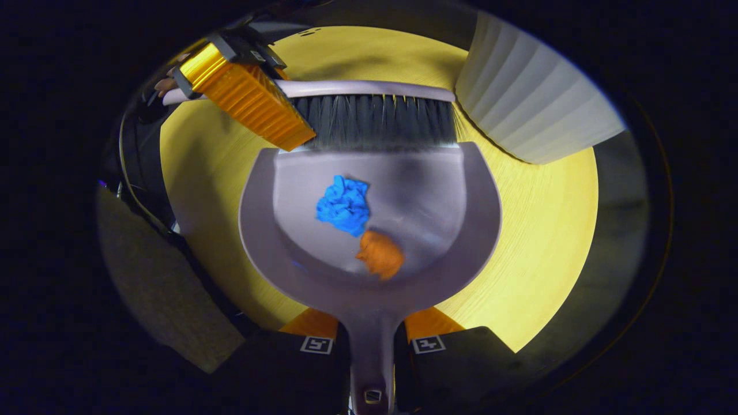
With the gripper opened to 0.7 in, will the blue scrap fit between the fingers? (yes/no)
no
